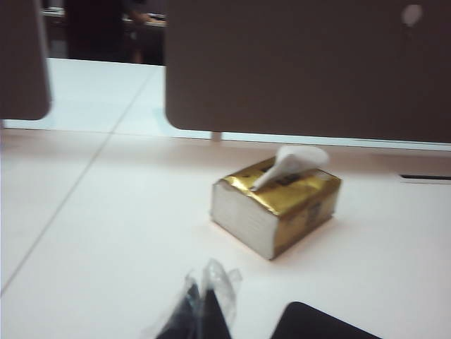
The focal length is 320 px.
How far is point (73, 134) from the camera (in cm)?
59.9
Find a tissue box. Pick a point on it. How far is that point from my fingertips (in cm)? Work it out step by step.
Where the fingertips would meet: at (200, 298), depth ≈ 9.5 cm
Tissue box: at (270, 218), depth ≈ 32.6 cm
Ahead = object depth - fingertip depth = 32.6 - 9.5 = 23.1 cm
Right of the fingertips ≈ 4.9 cm
Down from the fingertips ≈ 1.1 cm
Total distance = √(ahead² + right² + down²) = √(23.1² + 4.9² + 1.1²) = 23.6 cm
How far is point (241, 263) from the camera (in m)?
0.336
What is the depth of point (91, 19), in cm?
239.4
